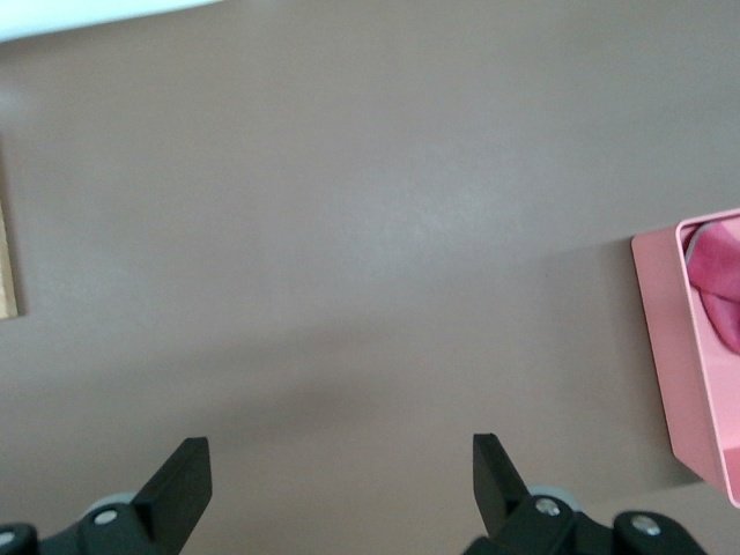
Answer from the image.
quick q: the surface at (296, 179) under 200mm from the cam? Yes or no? no
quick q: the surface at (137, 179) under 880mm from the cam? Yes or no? yes
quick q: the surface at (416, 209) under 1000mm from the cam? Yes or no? yes
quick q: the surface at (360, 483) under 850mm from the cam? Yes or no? yes
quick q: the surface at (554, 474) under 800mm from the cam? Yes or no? yes
